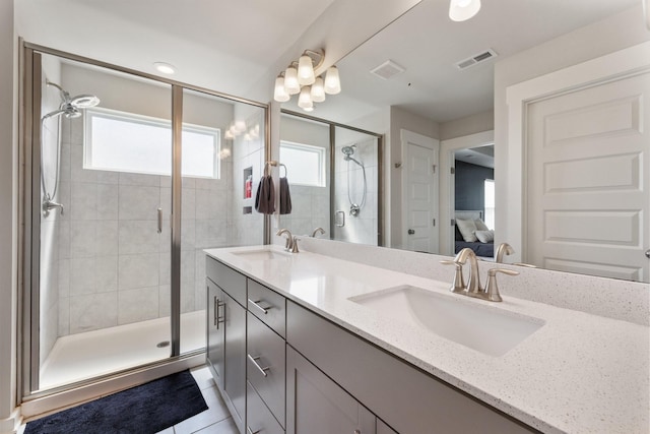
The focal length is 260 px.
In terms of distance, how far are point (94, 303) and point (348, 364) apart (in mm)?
2750

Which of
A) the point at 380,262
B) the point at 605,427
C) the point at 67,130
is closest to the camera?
the point at 605,427

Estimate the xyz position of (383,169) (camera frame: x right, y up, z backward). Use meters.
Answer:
(0.30, 0.25, -1.36)

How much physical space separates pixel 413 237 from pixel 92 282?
2.78 meters

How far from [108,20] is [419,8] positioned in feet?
6.33

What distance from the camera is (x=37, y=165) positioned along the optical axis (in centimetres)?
156

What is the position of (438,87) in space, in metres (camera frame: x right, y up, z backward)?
(0.47, 0.54, -1.10)

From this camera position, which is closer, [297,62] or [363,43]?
[363,43]

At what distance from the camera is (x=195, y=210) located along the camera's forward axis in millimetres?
2600

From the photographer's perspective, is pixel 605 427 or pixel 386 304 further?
pixel 386 304

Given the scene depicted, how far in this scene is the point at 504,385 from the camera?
0.42 metres

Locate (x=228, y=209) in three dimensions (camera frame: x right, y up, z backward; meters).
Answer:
(-1.02, 0.08, -2.79)

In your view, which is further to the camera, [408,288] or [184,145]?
[184,145]

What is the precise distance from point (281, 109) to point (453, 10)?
1.43 meters

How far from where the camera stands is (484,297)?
0.83m

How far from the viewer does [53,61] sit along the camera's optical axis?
1.76 meters

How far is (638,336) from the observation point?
59 centimetres

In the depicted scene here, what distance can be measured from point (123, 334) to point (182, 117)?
6.47 feet

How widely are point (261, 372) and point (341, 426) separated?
496 millimetres

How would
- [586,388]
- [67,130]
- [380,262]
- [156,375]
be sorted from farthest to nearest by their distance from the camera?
[67,130], [156,375], [380,262], [586,388]

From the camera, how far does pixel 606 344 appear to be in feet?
1.85

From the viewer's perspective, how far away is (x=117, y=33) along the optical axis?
71.3 inches

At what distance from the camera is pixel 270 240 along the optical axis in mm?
2361
